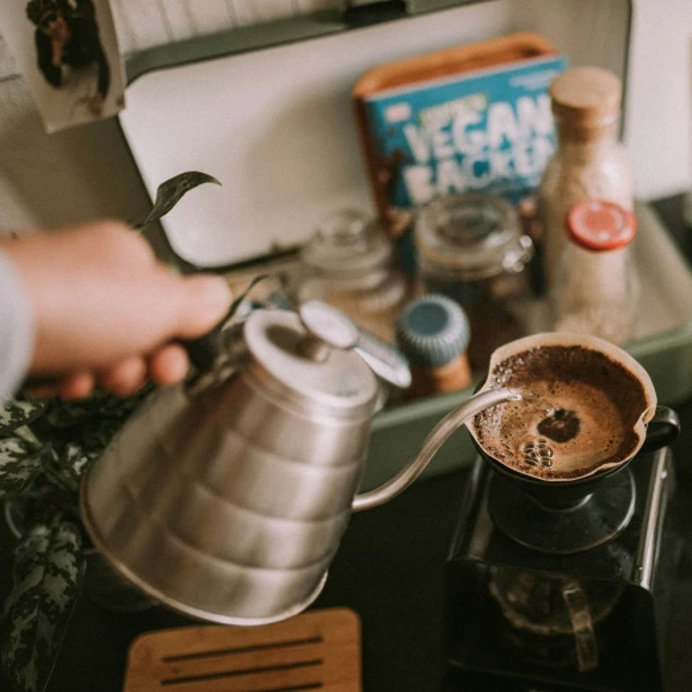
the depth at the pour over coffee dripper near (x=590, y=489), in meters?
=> The camera sees the pour over coffee dripper near (x=590, y=489) at a depth of 0.700m.
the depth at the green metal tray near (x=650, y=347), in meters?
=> The camera sees the green metal tray near (x=650, y=347) at a depth of 0.865m.
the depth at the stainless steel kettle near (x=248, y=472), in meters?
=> The camera sees the stainless steel kettle near (x=248, y=472) at a depth of 0.579m.
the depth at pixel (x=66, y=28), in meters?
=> The camera sees pixel (x=66, y=28) at a depth of 0.800m.
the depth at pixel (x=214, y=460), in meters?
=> The camera sees pixel (x=214, y=460) at a depth of 0.580m.
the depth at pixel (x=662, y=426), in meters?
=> The camera sees pixel (x=662, y=426) at a depth of 0.698m.
